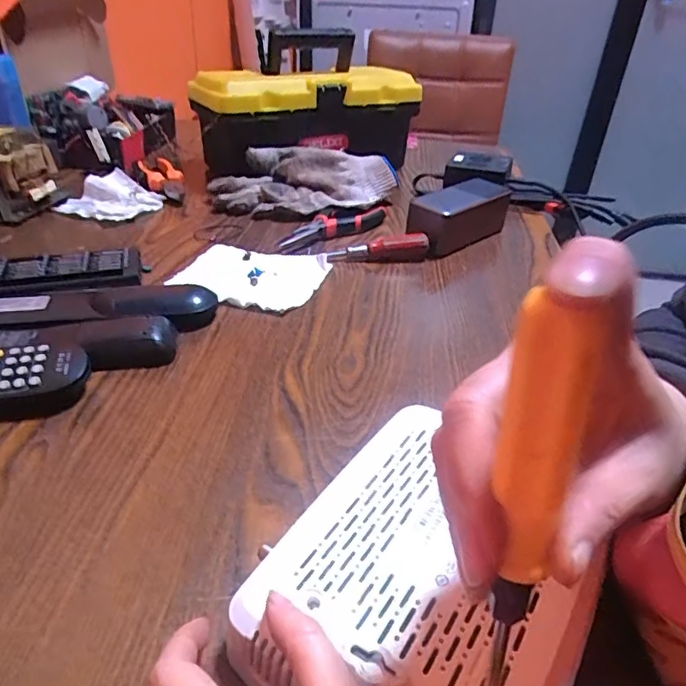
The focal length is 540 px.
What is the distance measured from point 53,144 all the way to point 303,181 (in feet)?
0.979

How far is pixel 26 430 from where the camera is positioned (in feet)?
1.105

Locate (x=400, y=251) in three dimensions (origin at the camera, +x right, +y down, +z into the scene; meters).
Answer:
(0.060, -0.095, 0.560)

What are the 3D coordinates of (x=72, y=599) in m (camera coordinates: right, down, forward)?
(-0.126, 0.120, 0.254)

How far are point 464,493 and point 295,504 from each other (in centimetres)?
17.8

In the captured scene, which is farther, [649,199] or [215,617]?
[649,199]

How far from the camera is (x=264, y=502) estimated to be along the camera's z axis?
0.307 m

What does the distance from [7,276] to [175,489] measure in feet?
0.915

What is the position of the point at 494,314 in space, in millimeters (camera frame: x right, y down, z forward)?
(135, -25, 485)

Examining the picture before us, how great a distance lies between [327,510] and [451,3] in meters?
1.597

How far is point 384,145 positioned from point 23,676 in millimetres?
714

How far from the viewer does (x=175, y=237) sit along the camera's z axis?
1.910 ft

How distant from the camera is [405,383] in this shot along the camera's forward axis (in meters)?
0.406

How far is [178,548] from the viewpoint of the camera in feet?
0.914

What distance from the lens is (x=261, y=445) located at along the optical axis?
342 millimetres

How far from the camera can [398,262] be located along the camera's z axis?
56.4 centimetres

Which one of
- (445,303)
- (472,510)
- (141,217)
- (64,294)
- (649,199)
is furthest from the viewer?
(649,199)

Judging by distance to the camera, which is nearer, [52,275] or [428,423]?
[428,423]

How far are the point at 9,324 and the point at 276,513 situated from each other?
25.8 centimetres

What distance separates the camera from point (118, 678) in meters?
0.227

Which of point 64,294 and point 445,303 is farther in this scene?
point 445,303

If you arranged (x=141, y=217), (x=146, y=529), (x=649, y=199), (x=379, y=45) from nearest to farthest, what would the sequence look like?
(x=146, y=529) → (x=141, y=217) → (x=379, y=45) → (x=649, y=199)

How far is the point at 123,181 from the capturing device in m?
0.665
